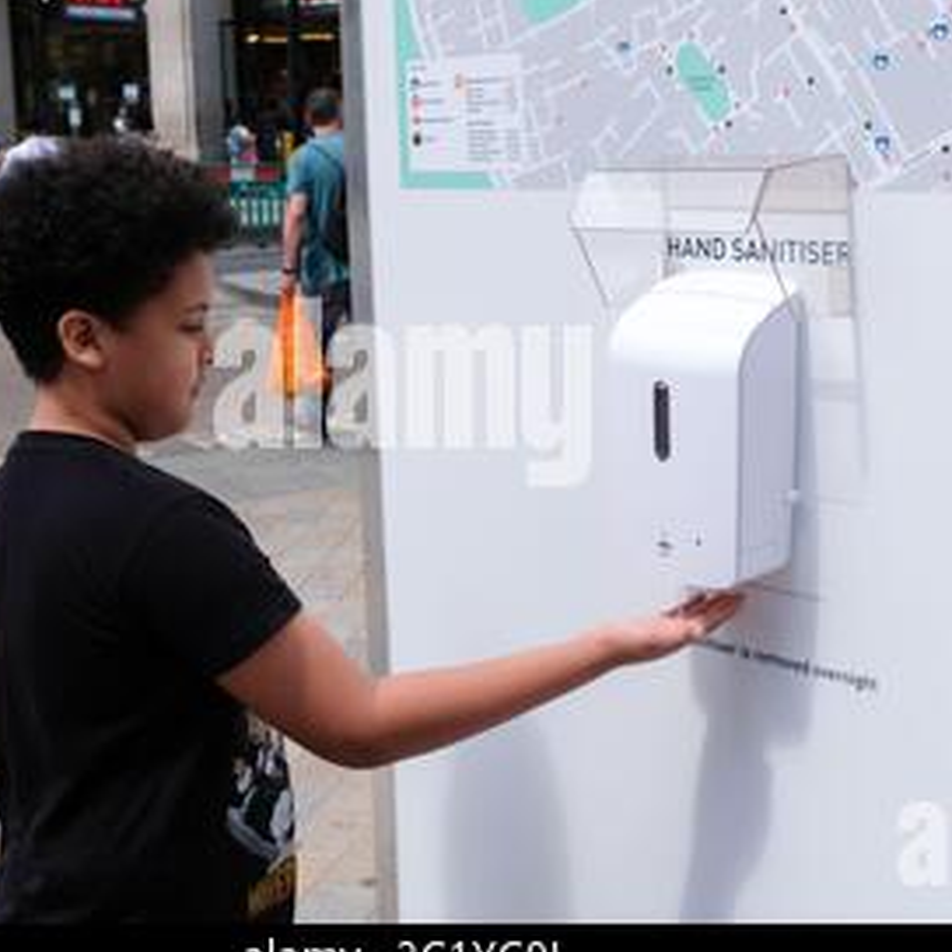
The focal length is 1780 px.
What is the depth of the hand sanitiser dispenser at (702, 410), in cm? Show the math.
Edge pixels: (702, 269), (702, 591)
Physical size ≈ 36.0 cm
Size in the image = 591 − 269 = 322 px
Depth = focal length × physical size / size in the image = 1780 × 36.0 / 322 = 199.0 cm
